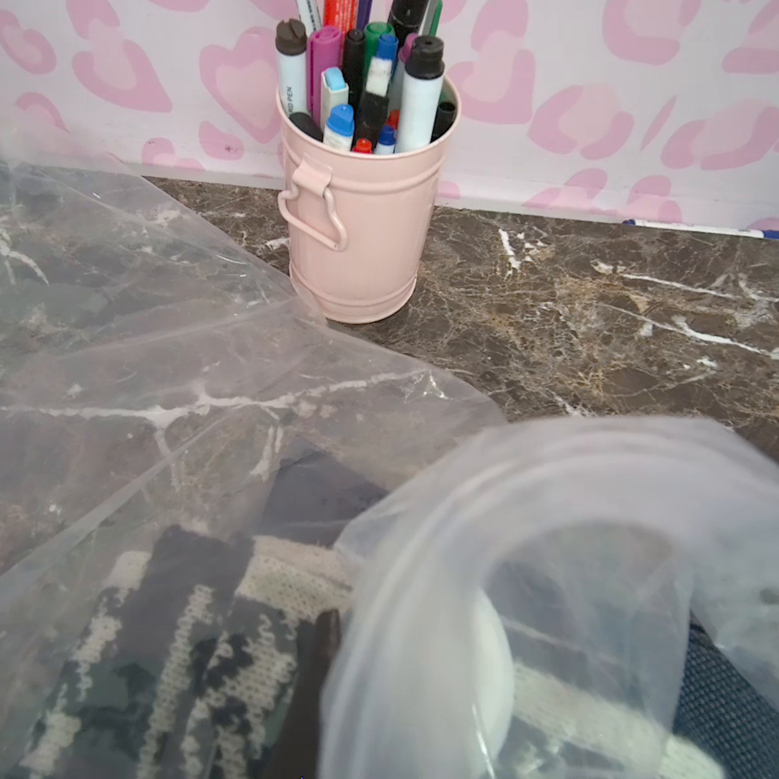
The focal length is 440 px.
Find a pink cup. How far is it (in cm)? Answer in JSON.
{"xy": [354, 201], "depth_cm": 21.5}
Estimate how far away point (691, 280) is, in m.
0.330
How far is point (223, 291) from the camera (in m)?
0.304
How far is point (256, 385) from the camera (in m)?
0.269
